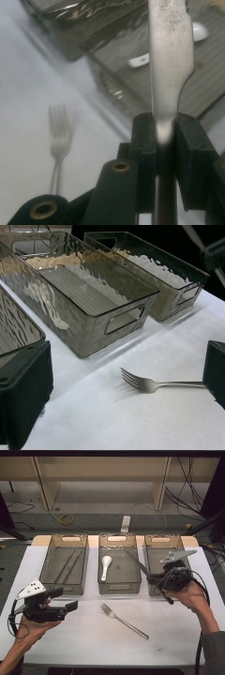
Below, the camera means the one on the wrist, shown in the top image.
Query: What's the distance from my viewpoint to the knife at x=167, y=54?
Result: 85 millimetres, roughly.
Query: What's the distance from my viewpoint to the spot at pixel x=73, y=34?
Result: 308 millimetres, roughly.
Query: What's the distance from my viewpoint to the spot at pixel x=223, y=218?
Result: 56 millimetres, roughly.
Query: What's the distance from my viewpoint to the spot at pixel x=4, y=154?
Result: 280 millimetres, roughly.
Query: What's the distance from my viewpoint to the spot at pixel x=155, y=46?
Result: 86 millimetres, roughly.
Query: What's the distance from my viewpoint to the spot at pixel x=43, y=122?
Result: 295 millimetres, roughly.
